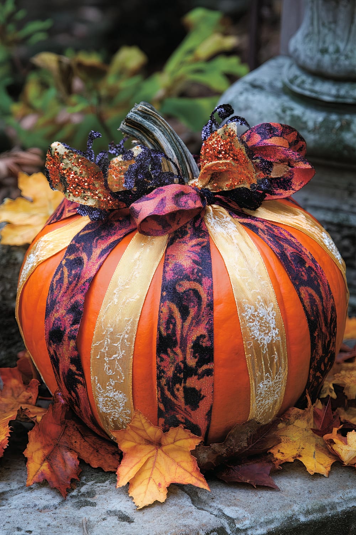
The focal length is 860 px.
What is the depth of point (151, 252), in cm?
72.6
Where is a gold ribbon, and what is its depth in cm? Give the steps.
Position in the image: (253, 313)
Endpoints: (221, 207), (277, 411)
Apparent span = √((277 - 221)² + (411 - 207)²) = 212 px
True span ≈ 17.8 cm
Distance from the camera = focal length × true span / apparent span = 860 × 17.8 / 212 = 72.2 cm
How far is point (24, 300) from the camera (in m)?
0.785
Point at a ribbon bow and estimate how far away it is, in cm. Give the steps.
Position in the image: (167, 190)
Endpoints: (52, 188), (306, 160)
Apparent span = √((306 - 52)² + (188 - 160)²) = 256 px
True span ≈ 22.3 cm
Distance from the camera = focal length × true span / apparent span = 860 × 22.3 / 256 = 74.9 cm
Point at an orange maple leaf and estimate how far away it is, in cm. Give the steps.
Position in the image: (65, 449)
Endpoints: (26, 448), (118, 453)
Apparent span = √((118 - 26)² + (453 - 448)²) = 92 px
True span ≈ 8.2 cm
Distance from the camera = focal length × true span / apparent span = 860 × 8.2 / 92 = 76.7 cm
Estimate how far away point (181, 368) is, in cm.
71.0
